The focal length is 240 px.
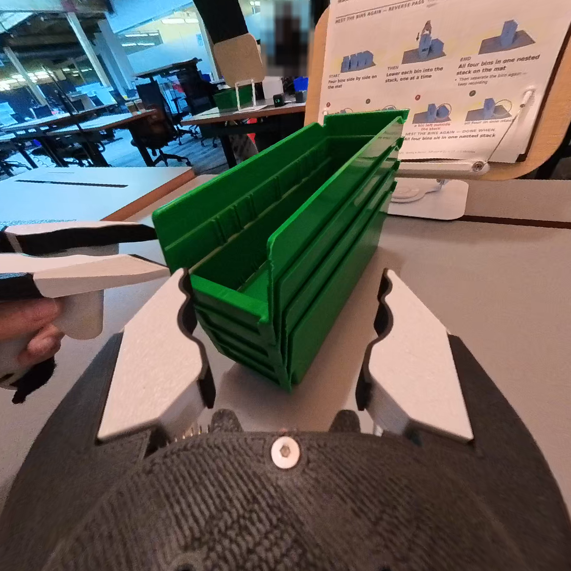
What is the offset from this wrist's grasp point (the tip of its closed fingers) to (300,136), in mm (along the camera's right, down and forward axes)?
(18, -156, 122)

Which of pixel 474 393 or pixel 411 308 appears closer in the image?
pixel 474 393

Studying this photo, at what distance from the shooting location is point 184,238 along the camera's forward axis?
18.3 cm

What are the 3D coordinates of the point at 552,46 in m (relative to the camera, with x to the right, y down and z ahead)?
(0.300, -0.269, 0.269)

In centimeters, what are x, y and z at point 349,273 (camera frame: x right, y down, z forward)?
(7.1, -1.4, 26.4)

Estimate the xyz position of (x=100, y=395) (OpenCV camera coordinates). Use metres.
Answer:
(-0.049, 0.029, 0.064)

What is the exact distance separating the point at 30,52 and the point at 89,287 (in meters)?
8.167

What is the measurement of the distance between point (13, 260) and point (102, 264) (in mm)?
45

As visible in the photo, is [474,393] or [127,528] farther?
[474,393]

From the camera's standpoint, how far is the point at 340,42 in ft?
1.184

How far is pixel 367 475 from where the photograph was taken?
46 millimetres

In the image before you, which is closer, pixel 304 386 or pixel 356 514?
pixel 356 514

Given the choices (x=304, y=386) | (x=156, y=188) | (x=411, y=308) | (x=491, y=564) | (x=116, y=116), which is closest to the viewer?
(x=491, y=564)

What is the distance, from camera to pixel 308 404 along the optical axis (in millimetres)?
233

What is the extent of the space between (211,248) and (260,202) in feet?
0.243

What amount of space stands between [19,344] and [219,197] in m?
0.173

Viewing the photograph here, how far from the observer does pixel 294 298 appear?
0.163 meters

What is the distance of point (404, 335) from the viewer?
0.272 feet

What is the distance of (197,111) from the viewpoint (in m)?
4.069

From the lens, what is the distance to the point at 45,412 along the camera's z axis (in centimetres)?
27.1

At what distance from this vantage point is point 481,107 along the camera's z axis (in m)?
0.308

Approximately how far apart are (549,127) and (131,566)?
48.1cm

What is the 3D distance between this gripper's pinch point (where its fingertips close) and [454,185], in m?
0.518

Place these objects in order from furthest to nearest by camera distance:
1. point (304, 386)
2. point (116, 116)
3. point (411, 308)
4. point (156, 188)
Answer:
point (116, 116), point (156, 188), point (304, 386), point (411, 308)

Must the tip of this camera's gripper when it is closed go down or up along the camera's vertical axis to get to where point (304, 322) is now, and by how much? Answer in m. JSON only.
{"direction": "down", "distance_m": 0.044}

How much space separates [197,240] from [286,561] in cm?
18.9

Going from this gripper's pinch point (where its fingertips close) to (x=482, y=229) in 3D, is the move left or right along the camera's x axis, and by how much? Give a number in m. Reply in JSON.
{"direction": "right", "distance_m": 0.313}
